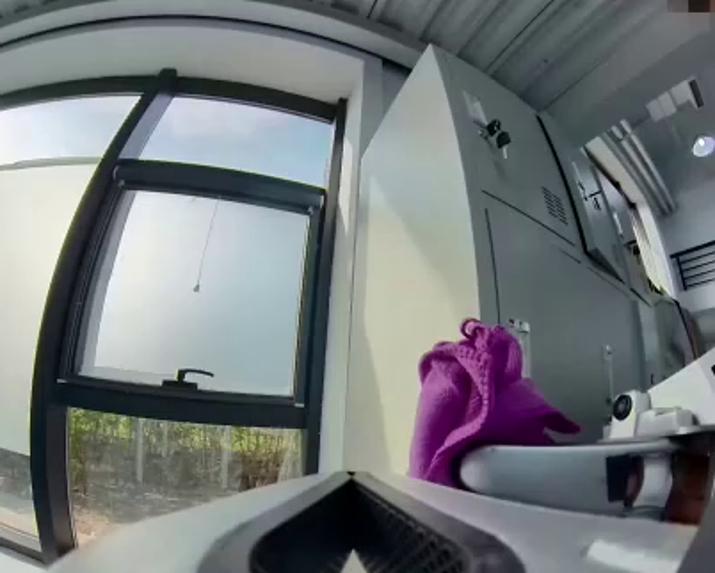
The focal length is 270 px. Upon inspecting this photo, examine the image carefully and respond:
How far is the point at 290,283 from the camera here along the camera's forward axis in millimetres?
1023

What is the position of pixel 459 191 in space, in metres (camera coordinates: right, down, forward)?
(0.138, -0.132, 0.355)

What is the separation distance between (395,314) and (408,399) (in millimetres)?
152

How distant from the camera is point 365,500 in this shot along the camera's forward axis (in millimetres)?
81

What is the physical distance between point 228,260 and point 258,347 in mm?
353

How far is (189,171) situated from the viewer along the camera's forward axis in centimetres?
96.4

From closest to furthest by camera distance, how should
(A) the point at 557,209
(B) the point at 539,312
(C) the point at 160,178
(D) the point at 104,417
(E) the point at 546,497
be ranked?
(E) the point at 546,497 < (B) the point at 539,312 < (A) the point at 557,209 < (D) the point at 104,417 < (C) the point at 160,178

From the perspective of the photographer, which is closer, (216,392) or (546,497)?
(546,497)

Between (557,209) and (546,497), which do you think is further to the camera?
(557,209)

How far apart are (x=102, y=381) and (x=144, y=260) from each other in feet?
1.512

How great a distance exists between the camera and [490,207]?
0.348 metres

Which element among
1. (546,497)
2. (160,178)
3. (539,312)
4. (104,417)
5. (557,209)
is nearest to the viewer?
(546,497)

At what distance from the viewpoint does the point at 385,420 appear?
0.416 metres

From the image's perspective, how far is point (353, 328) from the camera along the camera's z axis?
659 mm

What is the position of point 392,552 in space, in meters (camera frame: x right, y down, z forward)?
(0.013, 0.088, 0.063)

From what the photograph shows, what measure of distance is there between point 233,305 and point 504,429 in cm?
95.8

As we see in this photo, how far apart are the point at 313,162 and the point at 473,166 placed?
106.3cm

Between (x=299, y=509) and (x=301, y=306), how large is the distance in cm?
92.8

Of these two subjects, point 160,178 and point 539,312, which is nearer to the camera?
point 539,312

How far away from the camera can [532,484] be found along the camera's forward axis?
0.297ft

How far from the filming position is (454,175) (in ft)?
1.225

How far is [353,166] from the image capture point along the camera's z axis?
975mm

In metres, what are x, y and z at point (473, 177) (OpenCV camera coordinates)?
(0.161, -0.157, 0.358)
